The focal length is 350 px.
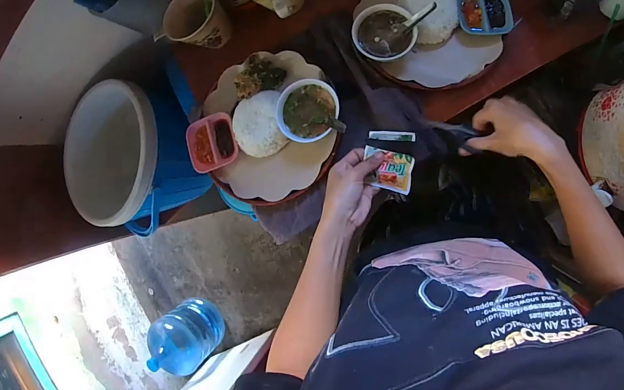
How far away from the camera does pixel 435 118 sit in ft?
1.587

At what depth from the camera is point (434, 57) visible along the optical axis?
0.474 m

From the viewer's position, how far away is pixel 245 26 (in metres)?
0.573

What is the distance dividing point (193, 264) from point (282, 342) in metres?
1.370

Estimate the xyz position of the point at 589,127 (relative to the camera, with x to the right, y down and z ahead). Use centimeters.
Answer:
(44.5, -12.3, 42.1)

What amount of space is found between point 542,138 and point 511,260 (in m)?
0.145

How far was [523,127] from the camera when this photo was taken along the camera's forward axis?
33.2cm

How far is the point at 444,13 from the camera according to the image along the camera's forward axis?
43.3 cm

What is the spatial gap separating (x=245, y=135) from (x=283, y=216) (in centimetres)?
14.4

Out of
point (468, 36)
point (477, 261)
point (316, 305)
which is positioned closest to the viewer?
point (477, 261)

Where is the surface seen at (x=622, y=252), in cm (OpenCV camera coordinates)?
(34.2, 6.1, 26.4)

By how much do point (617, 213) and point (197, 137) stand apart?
81.9cm

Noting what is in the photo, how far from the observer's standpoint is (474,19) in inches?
17.38

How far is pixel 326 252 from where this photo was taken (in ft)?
1.385

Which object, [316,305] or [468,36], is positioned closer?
[316,305]

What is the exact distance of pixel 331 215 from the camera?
16.98 inches

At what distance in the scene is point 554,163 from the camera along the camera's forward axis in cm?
30.8

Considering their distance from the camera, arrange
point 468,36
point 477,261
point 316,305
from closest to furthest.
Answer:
point 477,261
point 316,305
point 468,36

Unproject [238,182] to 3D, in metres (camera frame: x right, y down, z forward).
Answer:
(-0.123, -0.021, 0.562)

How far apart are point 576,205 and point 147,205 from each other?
0.737 metres

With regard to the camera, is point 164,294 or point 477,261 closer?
point 477,261

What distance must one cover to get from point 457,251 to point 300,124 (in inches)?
11.07
